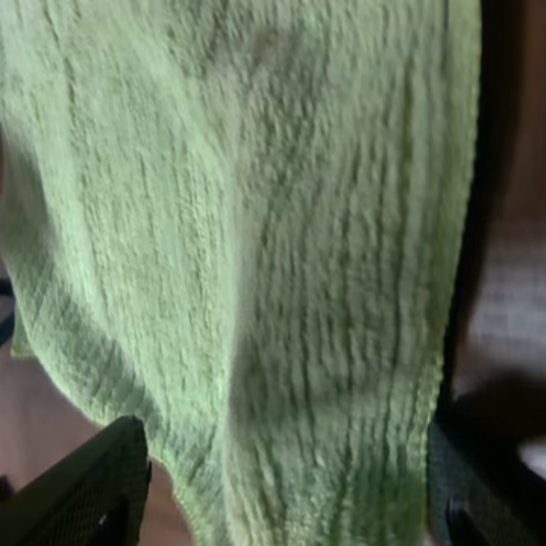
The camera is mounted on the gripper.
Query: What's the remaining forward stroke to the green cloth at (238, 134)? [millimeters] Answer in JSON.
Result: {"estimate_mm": 37}
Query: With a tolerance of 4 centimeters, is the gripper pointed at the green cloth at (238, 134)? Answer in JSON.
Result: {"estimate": false}
